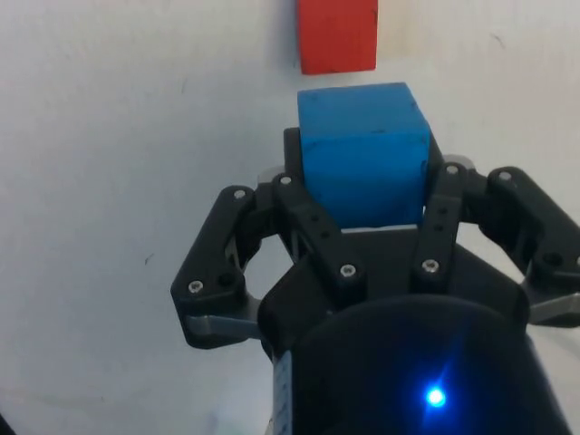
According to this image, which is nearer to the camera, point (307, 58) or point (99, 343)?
point (307, 58)

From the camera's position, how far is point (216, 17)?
0.381 meters

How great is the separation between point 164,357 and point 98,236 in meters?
0.166

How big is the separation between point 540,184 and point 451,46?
0.503ft

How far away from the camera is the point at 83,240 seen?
0.490 meters

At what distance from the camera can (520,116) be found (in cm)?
43.5

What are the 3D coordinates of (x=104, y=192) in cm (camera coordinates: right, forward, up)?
(-15.6, 46.2, 2.9)

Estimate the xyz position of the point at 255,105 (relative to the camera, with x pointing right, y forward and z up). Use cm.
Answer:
(-2.8, 42.0, 9.3)

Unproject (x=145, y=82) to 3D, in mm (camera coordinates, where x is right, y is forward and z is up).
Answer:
(-107, 407, 107)

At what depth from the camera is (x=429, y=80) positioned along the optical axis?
0.414 meters

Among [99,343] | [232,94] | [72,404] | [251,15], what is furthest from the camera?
[72,404]

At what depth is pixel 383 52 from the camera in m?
0.400

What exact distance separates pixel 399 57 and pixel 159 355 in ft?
1.259

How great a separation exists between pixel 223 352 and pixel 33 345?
19.1 centimetres

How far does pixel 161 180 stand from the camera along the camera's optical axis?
457mm

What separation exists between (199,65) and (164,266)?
19.7cm

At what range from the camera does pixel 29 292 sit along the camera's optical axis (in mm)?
524

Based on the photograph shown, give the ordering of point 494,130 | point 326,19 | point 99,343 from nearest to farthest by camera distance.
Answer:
point 326,19 → point 494,130 → point 99,343

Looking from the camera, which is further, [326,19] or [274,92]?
[274,92]

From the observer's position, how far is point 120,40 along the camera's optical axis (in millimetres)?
389

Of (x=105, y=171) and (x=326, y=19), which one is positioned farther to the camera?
(x=105, y=171)

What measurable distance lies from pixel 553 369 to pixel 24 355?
0.571 metres

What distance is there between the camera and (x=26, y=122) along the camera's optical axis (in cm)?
42.3
